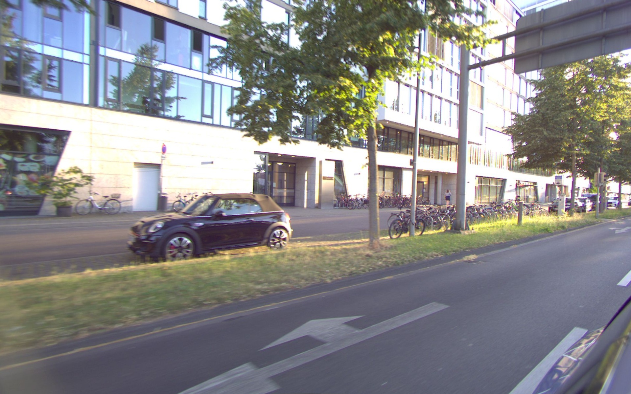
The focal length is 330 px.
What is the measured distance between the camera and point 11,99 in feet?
44.2

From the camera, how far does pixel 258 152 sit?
21.1 metres

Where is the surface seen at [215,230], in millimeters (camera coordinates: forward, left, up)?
(7286, 2143, -808)

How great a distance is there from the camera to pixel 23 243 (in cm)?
856

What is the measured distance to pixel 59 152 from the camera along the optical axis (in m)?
14.6

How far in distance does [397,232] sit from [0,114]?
653 inches

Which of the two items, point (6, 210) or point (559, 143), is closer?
point (6, 210)

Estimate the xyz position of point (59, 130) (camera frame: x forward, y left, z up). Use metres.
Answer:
(14.60, 11.27, 2.69)

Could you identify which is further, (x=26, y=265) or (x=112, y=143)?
(x=112, y=143)

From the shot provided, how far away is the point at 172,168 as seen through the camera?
17.6 metres

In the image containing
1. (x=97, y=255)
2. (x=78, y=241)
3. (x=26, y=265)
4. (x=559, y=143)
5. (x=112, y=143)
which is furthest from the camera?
(x=559, y=143)

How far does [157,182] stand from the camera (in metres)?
17.4

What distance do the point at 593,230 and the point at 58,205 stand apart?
22.9m

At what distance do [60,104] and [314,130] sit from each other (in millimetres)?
11989

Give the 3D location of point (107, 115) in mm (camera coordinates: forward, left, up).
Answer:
(15621, 9761, 3603)

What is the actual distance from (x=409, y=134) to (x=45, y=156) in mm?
27823

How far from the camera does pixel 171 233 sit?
6.94 m

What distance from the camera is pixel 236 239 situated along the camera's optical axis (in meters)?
7.61

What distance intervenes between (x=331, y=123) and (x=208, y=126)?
11.6 metres

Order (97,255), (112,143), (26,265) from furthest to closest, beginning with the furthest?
(112,143), (97,255), (26,265)

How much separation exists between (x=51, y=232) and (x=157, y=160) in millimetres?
7456

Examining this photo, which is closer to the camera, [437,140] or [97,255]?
[97,255]

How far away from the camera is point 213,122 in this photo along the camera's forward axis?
2003 centimetres
